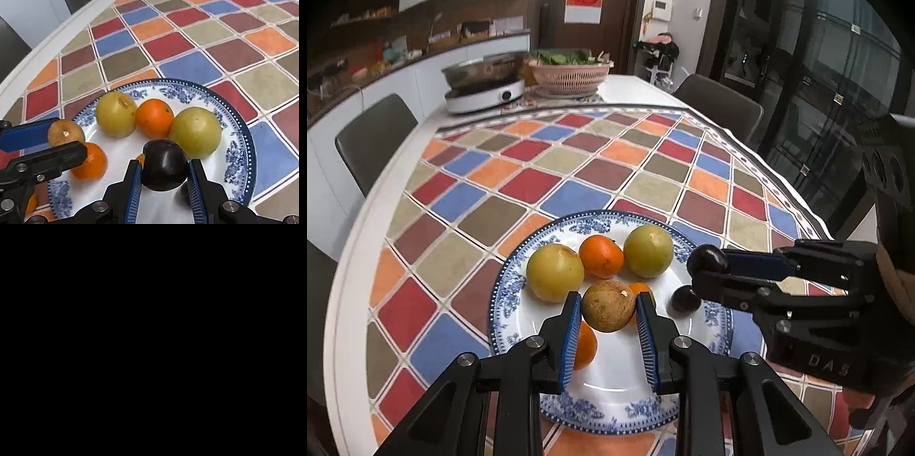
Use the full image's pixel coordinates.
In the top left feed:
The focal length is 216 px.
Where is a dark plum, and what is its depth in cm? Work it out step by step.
Position in the image: (164, 165)
Edges: (164, 191), (167, 139)
Size in pixels = sqrt((167 - 164)**2 + (191 - 139)**2) = 52 px
Actual size ~ 2.9 cm
Depth = focal length * actual size / size in pixels = 216 * 2.9 / 52 = 12.0 cm
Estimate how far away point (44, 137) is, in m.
0.146
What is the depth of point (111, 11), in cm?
48.2
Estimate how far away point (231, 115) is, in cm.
21.9
